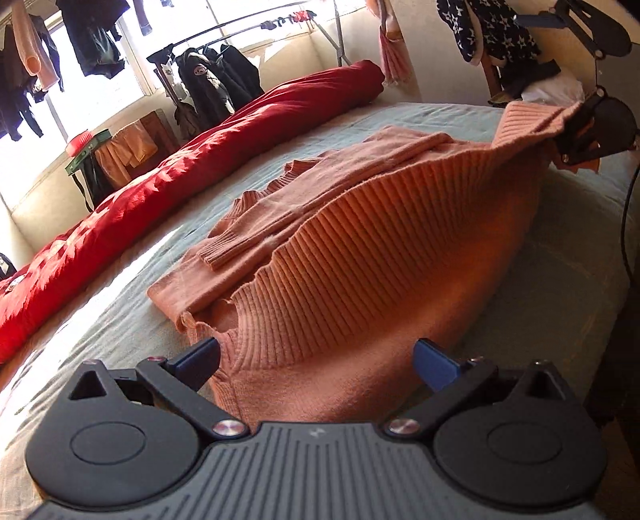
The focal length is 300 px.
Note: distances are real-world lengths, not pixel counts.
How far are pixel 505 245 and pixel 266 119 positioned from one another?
0.731 m

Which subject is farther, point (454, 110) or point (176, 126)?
point (176, 126)

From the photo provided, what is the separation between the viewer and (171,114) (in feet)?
5.576

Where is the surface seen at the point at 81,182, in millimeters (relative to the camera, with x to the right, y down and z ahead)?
(-1551, -577, 1432)

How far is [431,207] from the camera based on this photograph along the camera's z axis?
0.178 m

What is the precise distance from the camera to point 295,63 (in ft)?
7.380

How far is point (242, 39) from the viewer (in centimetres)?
192.3

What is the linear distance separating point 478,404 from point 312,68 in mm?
2978

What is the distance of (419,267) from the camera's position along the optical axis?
187 mm

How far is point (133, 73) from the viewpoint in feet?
5.373

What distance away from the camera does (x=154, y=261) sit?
19.50 inches

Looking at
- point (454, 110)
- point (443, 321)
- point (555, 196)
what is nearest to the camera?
point (443, 321)

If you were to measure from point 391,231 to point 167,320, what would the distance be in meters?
0.280

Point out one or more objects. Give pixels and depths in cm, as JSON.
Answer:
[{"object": "sleeve", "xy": [256, 236], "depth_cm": 34.0}, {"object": "bed", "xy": [120, 320], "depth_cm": 37.9}, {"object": "rolled red quilt", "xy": [200, 168], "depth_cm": 67.8}, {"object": "pink sweater", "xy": [360, 248], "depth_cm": 18.7}]

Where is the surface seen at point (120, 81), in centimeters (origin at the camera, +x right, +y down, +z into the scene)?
(-156.3, -150.1, 160.8)

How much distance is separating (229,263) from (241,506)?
30.6 centimetres

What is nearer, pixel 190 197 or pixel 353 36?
pixel 190 197

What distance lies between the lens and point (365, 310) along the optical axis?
19.0cm
